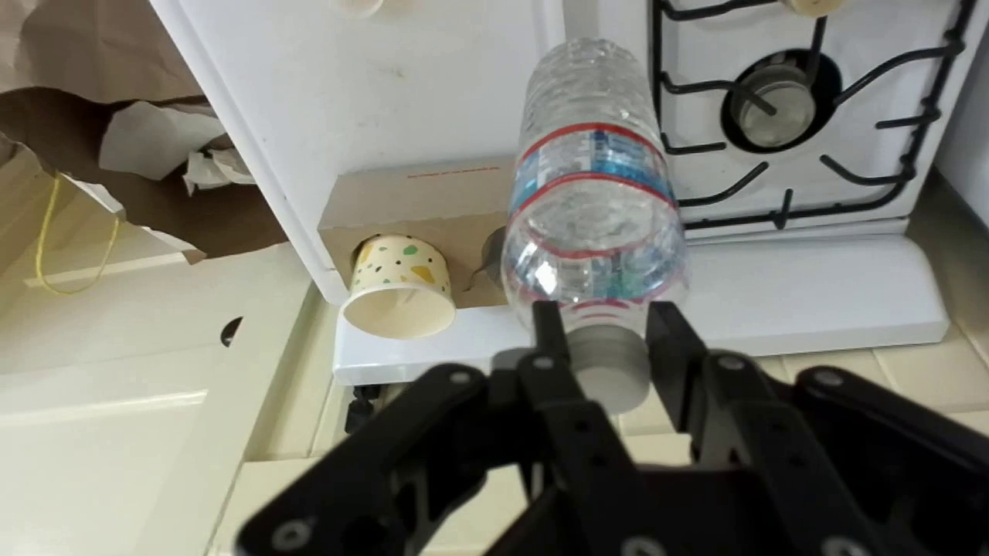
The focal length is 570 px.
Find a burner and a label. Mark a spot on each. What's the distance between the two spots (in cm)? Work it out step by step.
Burner: pixel (798, 93), depth ≈ 46.3 cm
Label: pixel (589, 151), depth ≈ 20.6 cm
Difference across the image ≈ 23.6 cm
Depth difference = 46.3 - 20.6 = 25.7 cm
Total distance = sqrt(difference across the image^2 + depth difference^2) = sqrt(23.6^2 + 25.7^2) = 34.9 cm
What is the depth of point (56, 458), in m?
0.873
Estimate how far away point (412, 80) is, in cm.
43.6
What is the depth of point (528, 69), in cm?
42.7
